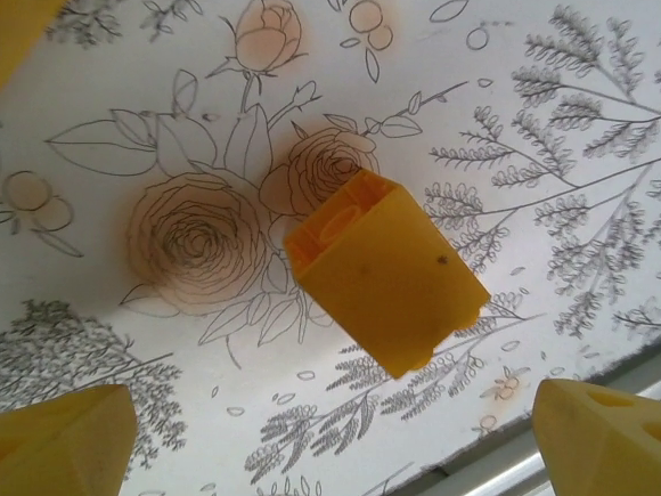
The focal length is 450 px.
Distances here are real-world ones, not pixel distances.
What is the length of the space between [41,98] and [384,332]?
99mm

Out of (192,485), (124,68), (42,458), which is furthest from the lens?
(192,485)

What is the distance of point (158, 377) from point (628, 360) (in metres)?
0.17

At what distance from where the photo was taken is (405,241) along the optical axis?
0.09 meters

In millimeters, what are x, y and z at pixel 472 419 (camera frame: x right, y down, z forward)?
(50, 61, 159)

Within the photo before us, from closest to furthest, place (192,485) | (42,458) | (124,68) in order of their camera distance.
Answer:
(42,458) < (124,68) < (192,485)

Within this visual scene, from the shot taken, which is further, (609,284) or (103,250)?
(609,284)

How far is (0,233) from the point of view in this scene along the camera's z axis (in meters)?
0.11

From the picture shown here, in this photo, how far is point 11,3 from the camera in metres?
0.08

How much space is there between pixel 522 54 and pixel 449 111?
0.03m

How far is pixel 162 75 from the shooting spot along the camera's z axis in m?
0.11

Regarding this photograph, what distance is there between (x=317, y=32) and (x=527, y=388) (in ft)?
0.45

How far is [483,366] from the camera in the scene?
0.15 meters

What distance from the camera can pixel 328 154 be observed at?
0.402 ft

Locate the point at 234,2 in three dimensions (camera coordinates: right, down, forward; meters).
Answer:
(-0.024, -0.061, 0.107)

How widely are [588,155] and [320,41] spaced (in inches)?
3.54

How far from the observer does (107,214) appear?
0.381ft

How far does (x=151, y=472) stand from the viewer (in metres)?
0.14

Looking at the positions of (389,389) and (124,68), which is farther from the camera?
(389,389)

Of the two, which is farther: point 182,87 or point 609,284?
point 609,284

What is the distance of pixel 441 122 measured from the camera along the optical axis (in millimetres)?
126

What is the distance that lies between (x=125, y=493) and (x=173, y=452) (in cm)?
2.1

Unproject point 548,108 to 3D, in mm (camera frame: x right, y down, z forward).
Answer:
(65, -41, 131)
